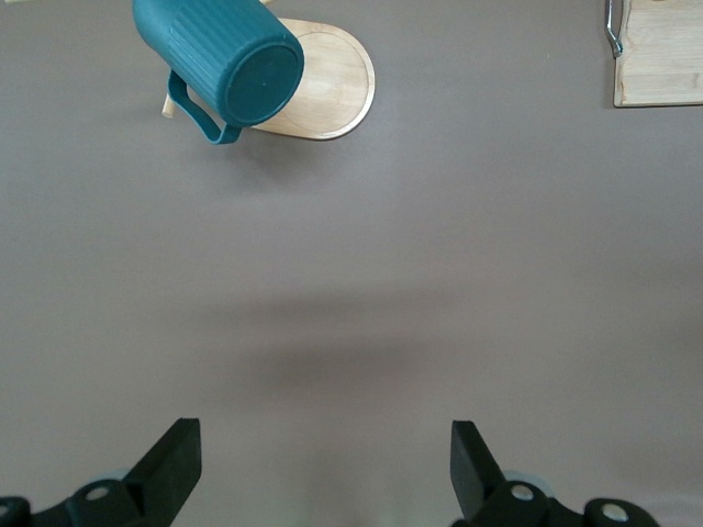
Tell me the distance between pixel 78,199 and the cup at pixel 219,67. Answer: That's roughly 36.8 cm.
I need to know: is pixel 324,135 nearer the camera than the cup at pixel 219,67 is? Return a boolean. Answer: False
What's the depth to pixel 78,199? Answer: Maybe 54.2 cm.
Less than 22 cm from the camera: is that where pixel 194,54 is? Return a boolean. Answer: False
